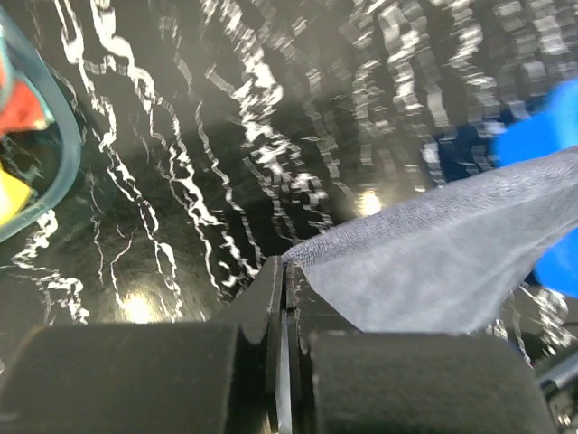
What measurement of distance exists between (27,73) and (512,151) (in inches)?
22.08

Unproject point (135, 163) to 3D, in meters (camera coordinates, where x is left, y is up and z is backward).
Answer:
(0.173, 0.064, -0.390)

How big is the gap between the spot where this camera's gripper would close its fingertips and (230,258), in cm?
27.6

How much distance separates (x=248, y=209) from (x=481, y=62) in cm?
41.6

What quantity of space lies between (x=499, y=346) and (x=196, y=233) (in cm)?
39.4

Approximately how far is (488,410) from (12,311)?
449 millimetres

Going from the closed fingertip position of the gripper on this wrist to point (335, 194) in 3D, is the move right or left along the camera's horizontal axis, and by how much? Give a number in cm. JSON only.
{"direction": "right", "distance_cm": 6.0}

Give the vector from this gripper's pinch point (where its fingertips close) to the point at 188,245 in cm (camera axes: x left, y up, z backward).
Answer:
(11.5, -0.9, -25.4)

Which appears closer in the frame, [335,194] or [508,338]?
[335,194]

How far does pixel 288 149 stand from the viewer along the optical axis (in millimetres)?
438

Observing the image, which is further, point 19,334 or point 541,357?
point 541,357

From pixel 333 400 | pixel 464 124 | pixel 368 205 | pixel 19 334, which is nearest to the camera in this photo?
pixel 333 400

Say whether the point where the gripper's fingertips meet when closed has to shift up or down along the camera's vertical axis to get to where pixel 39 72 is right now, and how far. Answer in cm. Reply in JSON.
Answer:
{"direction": "up", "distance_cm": 14.4}

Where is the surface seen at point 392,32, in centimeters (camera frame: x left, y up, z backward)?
(-14.1, 26.0, -48.4)

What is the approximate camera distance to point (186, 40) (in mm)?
409

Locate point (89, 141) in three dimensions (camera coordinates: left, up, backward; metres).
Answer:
(0.218, 0.085, -0.379)

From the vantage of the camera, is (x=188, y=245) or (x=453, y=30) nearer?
(x=188, y=245)

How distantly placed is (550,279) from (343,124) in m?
0.38

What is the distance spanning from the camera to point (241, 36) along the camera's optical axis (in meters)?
0.43

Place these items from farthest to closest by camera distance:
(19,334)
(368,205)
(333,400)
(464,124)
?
(464,124) > (368,205) > (19,334) > (333,400)

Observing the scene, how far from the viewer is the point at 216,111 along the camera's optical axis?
1.365 ft

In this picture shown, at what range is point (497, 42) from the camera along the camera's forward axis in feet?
1.75

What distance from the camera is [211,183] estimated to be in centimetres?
41.2

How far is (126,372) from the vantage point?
0.03 m

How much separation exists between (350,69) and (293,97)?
0.09 metres

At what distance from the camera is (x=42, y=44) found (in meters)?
0.37

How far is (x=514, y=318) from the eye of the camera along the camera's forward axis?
52.5 cm
